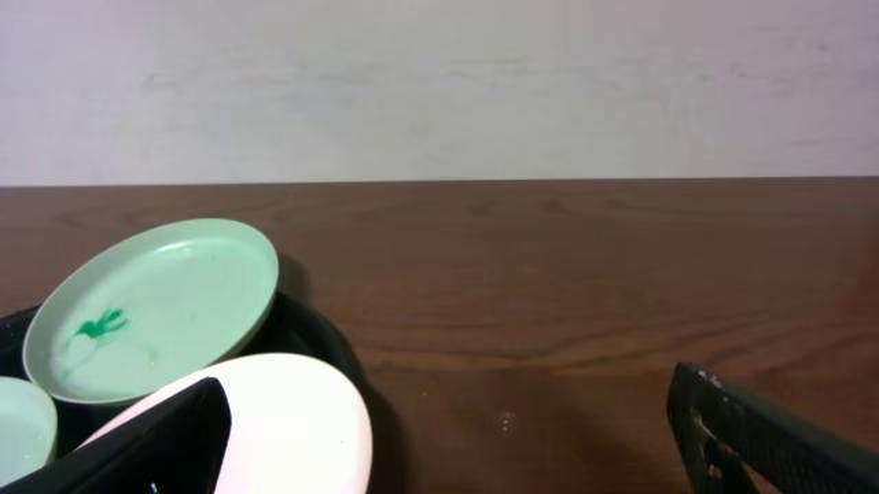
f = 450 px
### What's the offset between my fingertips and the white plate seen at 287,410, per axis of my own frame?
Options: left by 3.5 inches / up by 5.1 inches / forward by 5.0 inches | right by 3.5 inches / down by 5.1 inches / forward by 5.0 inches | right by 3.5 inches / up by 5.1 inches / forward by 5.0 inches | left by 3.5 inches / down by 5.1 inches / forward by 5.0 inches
left by 3.5 inches / down by 5.1 inches / forward by 5.0 inches

